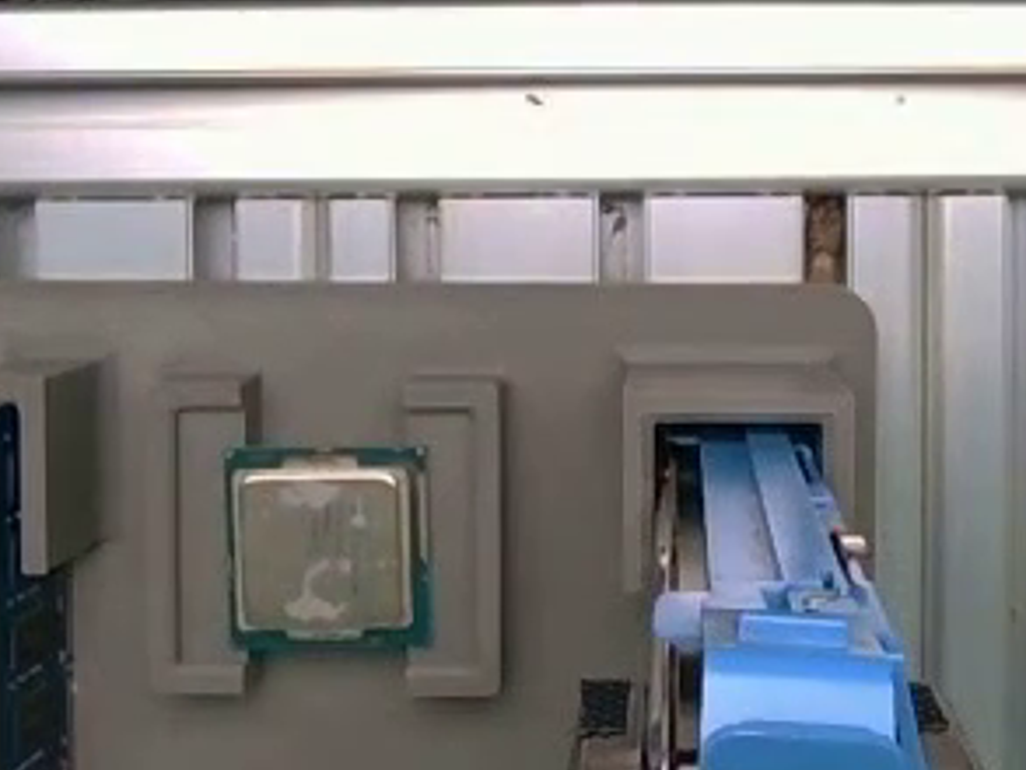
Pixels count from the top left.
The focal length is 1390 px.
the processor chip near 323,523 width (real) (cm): 4
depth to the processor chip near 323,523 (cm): 25
